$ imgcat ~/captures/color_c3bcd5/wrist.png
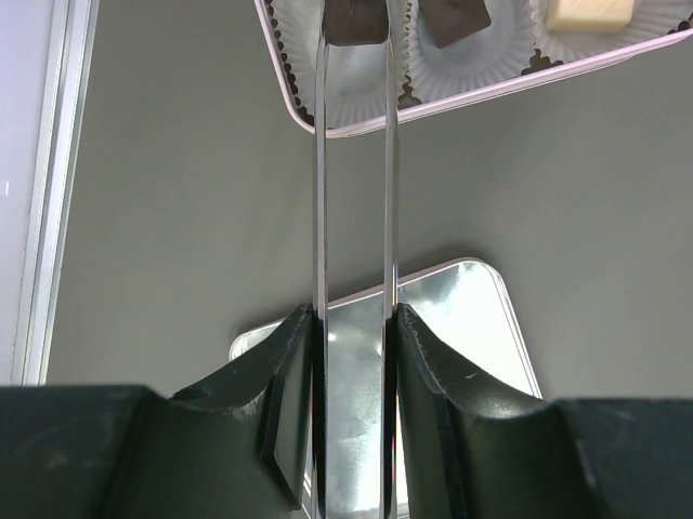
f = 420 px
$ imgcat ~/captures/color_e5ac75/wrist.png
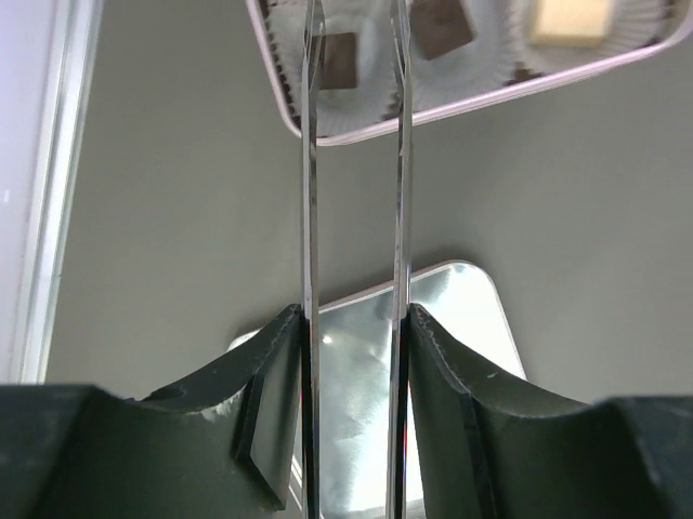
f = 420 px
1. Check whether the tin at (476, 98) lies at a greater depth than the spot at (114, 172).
no
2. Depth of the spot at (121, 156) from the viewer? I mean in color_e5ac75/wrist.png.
about 27.5 cm
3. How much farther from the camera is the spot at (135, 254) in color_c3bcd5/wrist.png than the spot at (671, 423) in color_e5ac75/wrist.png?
25.5 cm
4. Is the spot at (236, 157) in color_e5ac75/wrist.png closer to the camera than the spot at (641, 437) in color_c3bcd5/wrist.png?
no
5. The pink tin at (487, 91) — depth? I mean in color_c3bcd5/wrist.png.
about 18.2 cm
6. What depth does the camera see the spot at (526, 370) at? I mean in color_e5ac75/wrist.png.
about 28.1 cm
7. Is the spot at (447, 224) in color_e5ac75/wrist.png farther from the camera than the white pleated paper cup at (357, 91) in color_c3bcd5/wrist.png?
yes
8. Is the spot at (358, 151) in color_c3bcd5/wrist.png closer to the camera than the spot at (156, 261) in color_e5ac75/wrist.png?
yes
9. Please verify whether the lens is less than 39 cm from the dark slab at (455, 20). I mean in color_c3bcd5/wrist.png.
yes
